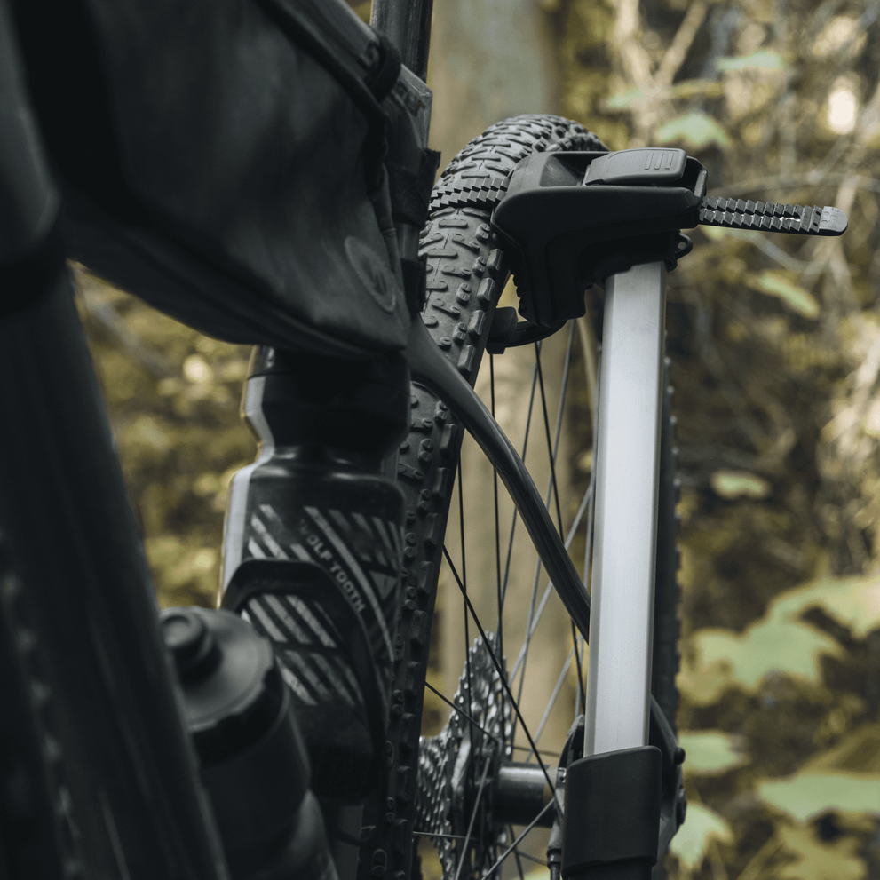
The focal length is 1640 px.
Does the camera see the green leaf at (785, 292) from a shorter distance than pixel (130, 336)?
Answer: yes
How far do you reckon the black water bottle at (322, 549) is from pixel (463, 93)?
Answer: about 1424 mm
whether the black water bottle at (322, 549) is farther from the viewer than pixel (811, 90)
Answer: no
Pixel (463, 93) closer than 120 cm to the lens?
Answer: no
